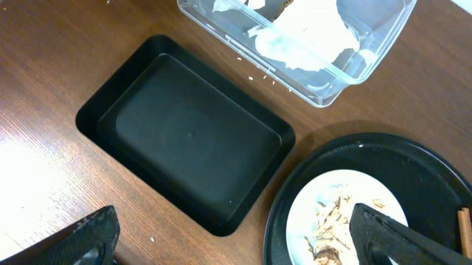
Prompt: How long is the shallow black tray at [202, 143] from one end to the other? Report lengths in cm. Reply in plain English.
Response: Roughly 27.8 centimeters at its longest.

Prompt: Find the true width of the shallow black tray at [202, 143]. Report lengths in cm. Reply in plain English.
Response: About 19.8 centimeters across.

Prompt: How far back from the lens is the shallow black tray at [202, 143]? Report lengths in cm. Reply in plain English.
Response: 37.4 centimeters from the camera.

